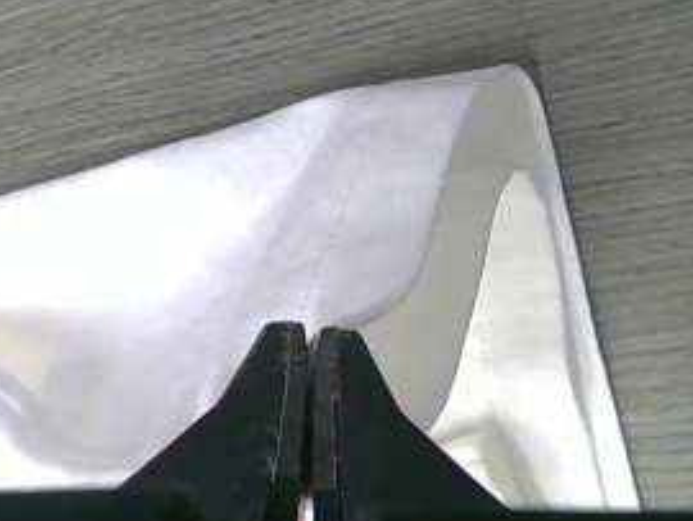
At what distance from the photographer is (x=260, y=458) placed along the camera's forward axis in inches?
3.67

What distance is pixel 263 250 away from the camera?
24.2cm

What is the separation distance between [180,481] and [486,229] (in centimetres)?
13.6

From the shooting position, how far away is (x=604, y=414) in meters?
0.217

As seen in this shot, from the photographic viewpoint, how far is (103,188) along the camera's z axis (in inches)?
10.05

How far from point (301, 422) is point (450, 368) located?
0.118 m

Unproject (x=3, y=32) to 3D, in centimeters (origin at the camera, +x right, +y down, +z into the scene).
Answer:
(-9.0, -6.0, 25.9)

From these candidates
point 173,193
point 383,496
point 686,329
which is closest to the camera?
point 383,496

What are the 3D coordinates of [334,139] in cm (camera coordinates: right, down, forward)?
(-0.3, -2.7, 22.6)

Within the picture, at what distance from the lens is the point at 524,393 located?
220mm

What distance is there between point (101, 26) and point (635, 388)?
0.500 ft

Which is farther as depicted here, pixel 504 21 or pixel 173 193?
pixel 173 193

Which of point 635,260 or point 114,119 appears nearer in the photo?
point 635,260

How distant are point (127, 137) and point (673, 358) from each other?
5.48 inches

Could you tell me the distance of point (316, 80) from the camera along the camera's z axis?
0.749ft

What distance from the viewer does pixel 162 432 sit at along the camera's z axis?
267 mm

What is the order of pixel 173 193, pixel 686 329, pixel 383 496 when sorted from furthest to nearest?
pixel 173 193
pixel 686 329
pixel 383 496

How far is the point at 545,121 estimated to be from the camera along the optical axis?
209 millimetres

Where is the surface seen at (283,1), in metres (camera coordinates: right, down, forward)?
(-0.014, -0.059, 0.228)

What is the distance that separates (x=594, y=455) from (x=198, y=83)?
124mm

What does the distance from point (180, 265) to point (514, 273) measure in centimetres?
8.6

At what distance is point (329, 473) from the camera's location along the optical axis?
3.60 inches
